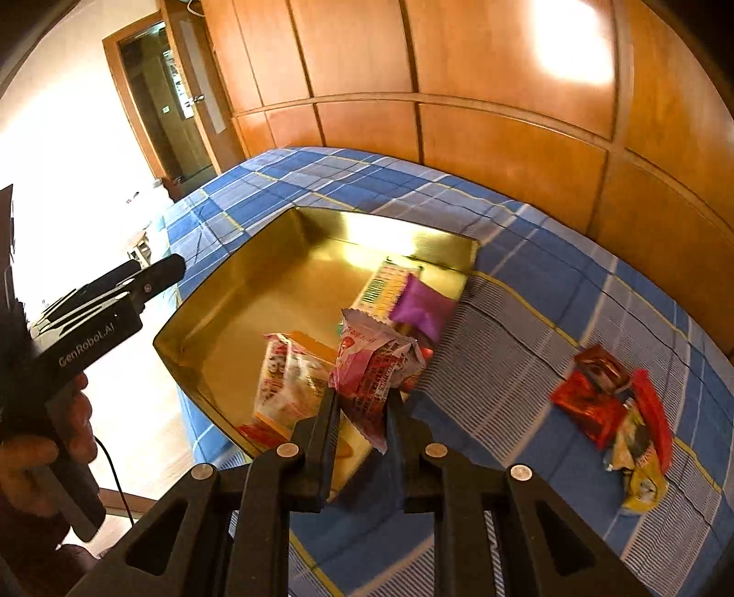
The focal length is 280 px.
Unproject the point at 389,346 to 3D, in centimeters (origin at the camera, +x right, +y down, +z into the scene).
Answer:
(1.2, 1.1, 11.7)

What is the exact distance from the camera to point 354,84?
494mm

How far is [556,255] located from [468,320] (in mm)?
180

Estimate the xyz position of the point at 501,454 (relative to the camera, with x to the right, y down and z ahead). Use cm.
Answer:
(11.1, 10.5, 18.5)

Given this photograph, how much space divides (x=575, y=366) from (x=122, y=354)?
1.91 meters

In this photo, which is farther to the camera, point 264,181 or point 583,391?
point 264,181

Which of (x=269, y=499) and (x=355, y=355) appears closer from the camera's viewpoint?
(x=269, y=499)

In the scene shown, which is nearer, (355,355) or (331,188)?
(355,355)

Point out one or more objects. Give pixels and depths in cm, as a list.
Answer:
- pink snack packet (371,362): 11.3 cm
- gold tray (220,294): 33.2 cm

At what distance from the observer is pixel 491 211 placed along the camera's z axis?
369 millimetres

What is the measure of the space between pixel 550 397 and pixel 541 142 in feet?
1.25

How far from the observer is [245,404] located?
0.25 metres

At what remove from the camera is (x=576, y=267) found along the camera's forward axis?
11.21 inches

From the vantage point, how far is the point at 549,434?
0.608ft

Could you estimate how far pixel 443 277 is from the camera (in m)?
0.31

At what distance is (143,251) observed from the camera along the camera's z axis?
156.3 cm

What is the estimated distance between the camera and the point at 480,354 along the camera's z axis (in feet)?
0.79

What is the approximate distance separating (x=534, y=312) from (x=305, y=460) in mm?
275
